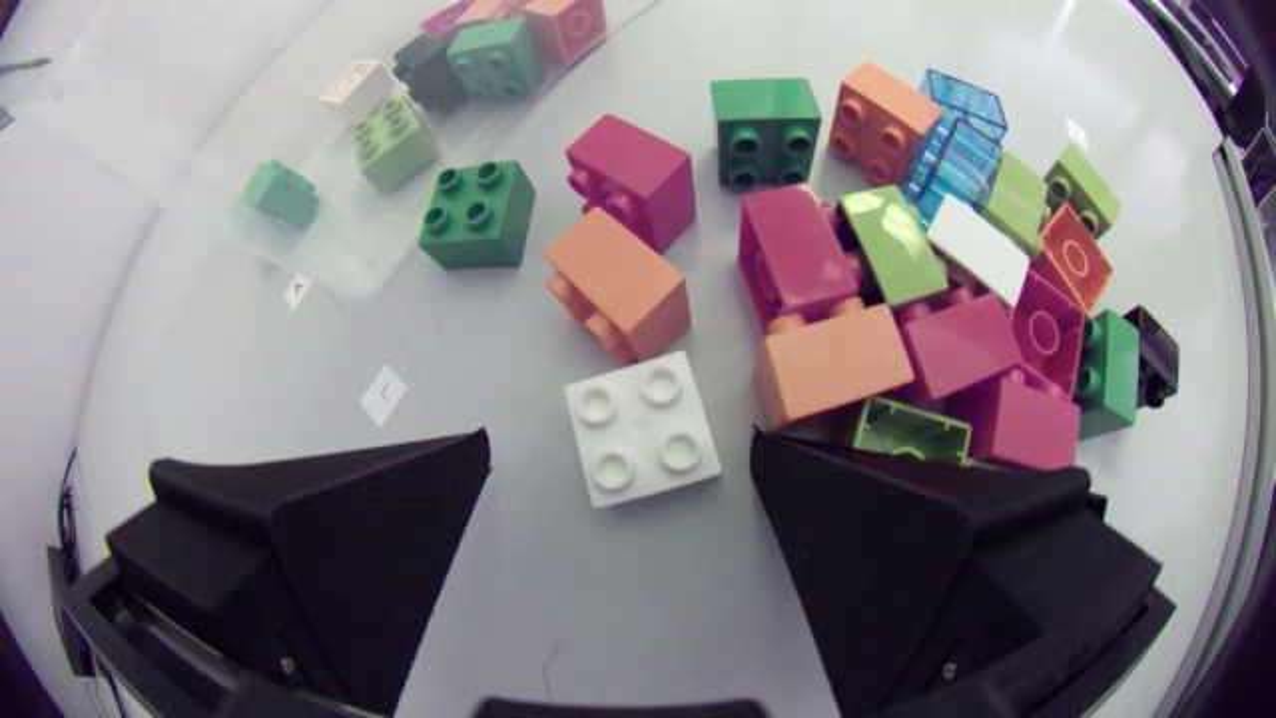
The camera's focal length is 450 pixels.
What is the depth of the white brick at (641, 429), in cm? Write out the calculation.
Real size ≈ 3.2 cm
Edges: (577, 448), (705, 411)
Size in pixels = √((705 - 577)² + (448 - 411)²) = 133 px
Distance from the camera = focal length · real size / size in pixels = 450 · 3.2 / 133 = 10.8 cm
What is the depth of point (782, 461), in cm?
9.2
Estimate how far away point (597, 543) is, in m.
0.114
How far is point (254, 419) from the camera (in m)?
0.154
